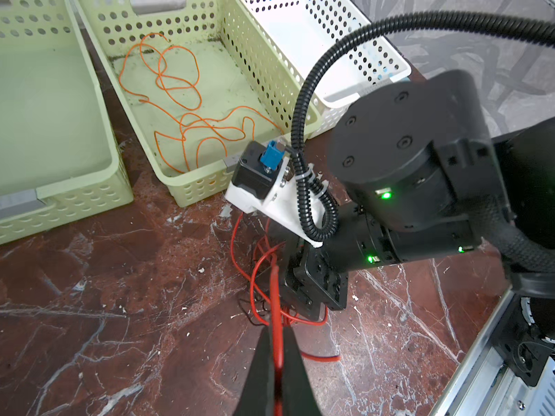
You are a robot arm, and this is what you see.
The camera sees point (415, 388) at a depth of 11 inches.
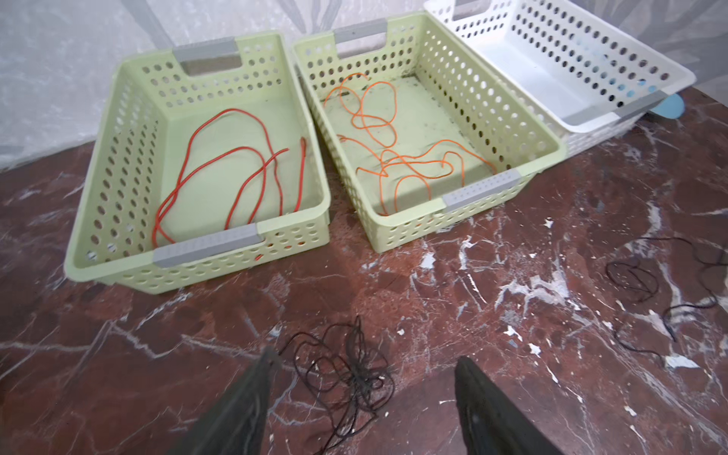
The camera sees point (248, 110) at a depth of 16 inches.
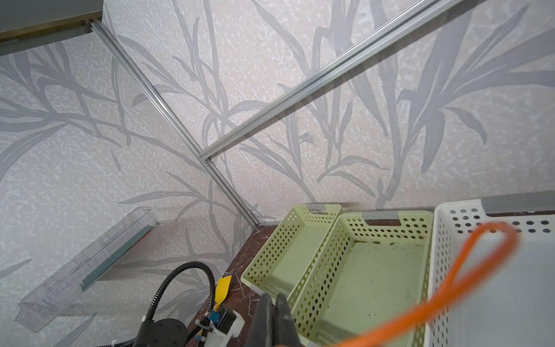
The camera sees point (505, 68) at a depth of 14 inches.
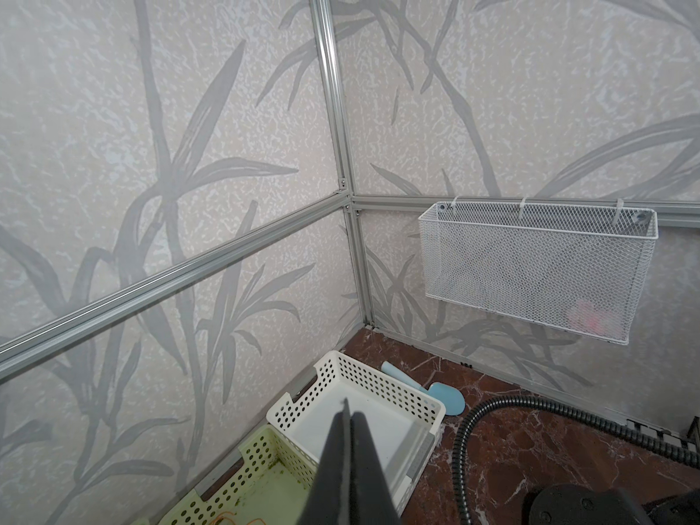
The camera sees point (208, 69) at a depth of 20 inches.
